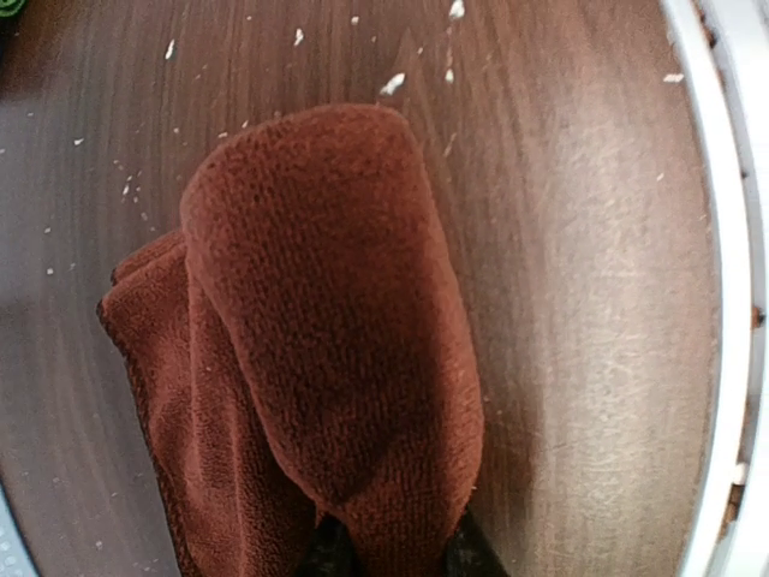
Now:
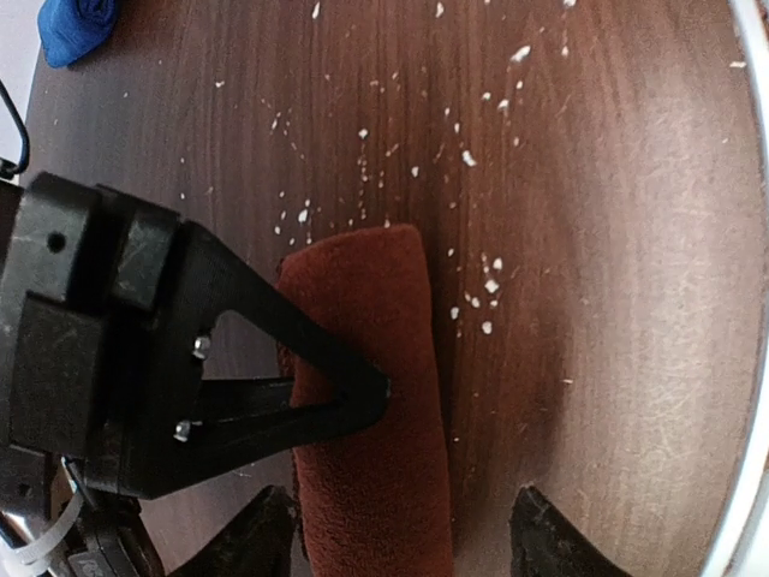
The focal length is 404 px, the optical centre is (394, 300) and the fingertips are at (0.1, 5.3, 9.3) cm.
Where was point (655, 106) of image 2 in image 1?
[568, 139]
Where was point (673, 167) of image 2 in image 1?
[594, 218]
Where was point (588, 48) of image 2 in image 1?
[479, 69]
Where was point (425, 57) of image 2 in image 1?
[280, 98]
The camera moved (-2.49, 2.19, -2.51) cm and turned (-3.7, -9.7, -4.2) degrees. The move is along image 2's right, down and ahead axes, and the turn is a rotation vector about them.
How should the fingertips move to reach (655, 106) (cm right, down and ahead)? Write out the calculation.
Same point in image 1: (568, 139)
Lens distortion: too large to triangulate
Estimated depth ≈ 11.0 cm
Right of the camera ≈ 9.1 cm
Down from the camera ≈ -6.8 cm
From the fingertips = (right, down, depth) − fingertips = (9.1, -6.8, 11.0) − (0.1, 5.3, 9.3) = (9.0, -12.1, 1.7) cm
Between the fingers? no
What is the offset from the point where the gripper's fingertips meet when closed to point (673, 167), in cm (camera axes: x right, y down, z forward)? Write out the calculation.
Same point in image 1: (594, 218)
Lens distortion: too large to triangulate
Estimated depth ≈ 11.1 cm
Right of the camera ≈ 9.6 cm
Down from the camera ≈ -4.5 cm
From the fingertips = (right, down, depth) − fingertips = (9.6, -4.5, 11.1) − (0.1, 5.3, 9.3) = (9.5, -9.8, 1.8) cm
Between the fingers? no
